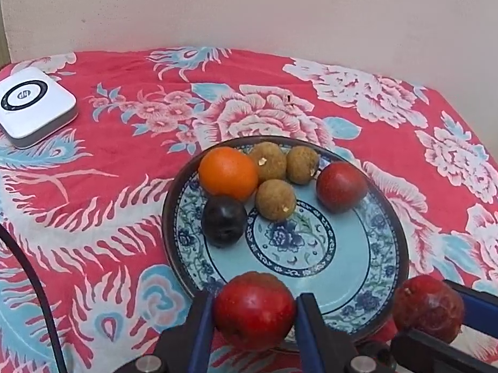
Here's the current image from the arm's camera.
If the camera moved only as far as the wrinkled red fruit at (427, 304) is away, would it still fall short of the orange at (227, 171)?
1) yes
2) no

1) yes

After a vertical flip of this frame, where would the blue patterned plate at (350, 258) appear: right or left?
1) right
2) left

1) right

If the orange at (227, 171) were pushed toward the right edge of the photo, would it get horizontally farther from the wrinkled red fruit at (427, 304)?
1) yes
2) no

2) no

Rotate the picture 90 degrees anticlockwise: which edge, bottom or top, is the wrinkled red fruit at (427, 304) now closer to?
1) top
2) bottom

1) top

